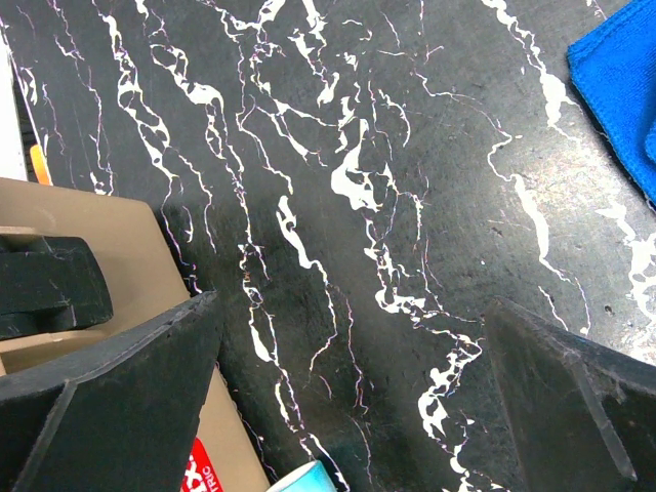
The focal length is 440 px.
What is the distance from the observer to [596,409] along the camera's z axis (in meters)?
0.077

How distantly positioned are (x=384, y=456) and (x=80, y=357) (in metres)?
0.228

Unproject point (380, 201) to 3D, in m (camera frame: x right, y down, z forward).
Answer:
(0.033, -0.028, 0.274)

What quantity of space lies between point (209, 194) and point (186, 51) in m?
0.110

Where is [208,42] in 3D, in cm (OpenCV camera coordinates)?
(-8.7, -14.9, 33.2)

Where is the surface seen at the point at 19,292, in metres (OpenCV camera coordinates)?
(-0.133, 0.020, 0.200)

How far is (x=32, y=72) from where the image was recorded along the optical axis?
41.9 cm

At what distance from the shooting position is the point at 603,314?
0.221 meters

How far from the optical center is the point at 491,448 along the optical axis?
0.246 metres

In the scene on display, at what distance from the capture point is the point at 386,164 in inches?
10.73

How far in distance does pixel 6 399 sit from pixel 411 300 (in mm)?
224

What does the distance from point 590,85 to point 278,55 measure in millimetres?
196

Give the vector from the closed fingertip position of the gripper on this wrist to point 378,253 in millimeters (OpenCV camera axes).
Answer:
(24, -14, 126)

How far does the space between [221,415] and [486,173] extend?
22.5 cm

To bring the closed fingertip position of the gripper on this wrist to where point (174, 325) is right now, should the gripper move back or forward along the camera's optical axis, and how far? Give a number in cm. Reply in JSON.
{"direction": "back", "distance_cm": 3.3}

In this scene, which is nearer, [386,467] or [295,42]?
[386,467]

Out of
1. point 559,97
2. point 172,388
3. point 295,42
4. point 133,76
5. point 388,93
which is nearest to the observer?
point 172,388

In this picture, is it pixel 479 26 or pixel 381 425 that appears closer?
pixel 479 26

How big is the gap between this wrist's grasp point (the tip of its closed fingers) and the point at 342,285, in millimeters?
137

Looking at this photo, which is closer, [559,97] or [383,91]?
[559,97]

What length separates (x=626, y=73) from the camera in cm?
20.4

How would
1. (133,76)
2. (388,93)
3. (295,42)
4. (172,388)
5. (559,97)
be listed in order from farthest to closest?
(133,76), (295,42), (388,93), (559,97), (172,388)

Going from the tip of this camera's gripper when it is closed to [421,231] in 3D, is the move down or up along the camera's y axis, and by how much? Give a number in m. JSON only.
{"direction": "up", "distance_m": 0.028}

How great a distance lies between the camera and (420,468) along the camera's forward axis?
0.264 metres

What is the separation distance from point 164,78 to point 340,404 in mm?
276

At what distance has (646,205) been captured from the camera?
0.696 ft

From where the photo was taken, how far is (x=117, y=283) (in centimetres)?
27.6
